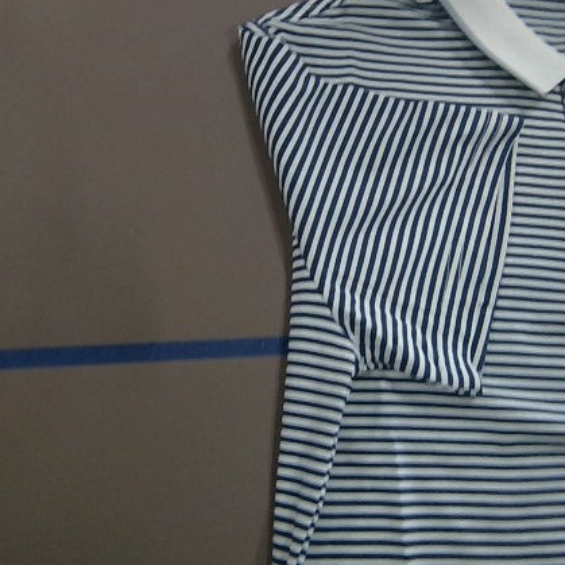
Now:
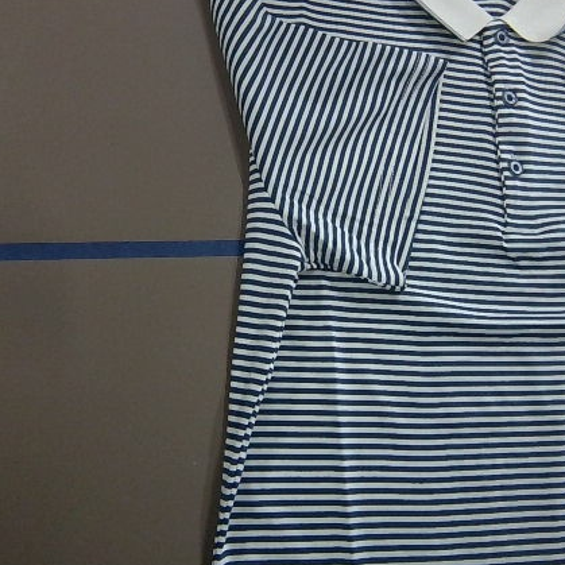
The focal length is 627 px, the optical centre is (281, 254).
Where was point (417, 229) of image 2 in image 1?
[493, 318]
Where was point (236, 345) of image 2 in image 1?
[281, 465]
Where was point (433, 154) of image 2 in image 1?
[510, 227]
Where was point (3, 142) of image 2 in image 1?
[18, 232]
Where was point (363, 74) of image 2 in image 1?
[423, 139]
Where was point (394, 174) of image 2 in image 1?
[464, 254]
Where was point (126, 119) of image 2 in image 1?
[154, 200]
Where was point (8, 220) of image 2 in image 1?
[22, 322]
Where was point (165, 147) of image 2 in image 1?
[197, 231]
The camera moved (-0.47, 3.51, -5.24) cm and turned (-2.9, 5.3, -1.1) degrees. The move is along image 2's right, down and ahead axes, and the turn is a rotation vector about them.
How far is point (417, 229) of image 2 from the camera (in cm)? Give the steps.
In image 1: (493, 318)
Lens distortion: small
Without the rotation = (493, 318) rotated by (2.9, -5.3, 1.1) degrees = (429, 288)
Parallax in y = 288 - 229 = 59 px
Pixels from centre = 288 - 254 = 34 px
Depth = (focal length * move down - pixels from centre * move ahead) / parallax = (627 * 3.51 - 34 * (-5.24)) / 59 = (2200.77 - (-178.16)) / 59 = 2378.93 / 59 = 40.3 cm
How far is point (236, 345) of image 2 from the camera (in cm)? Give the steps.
In image 1: (281, 465)
Lens distortion: small
Without the rotation = (281, 465) rotated by (2.9, -5.3, 1.1) degrees = (220, 430)
Parallax in y = 430 - 345 = 85 px
Pixels from centre = 430 - 254 = 176 px
Depth = (focal length * move down - pixels from centre * move ahead) / parallax = (627 * 3.51 - 176 * (-5.24)) / 85 = (2200.77 - (-922.24)) / 85 = 3123.01 / 85 = 36.7 cm
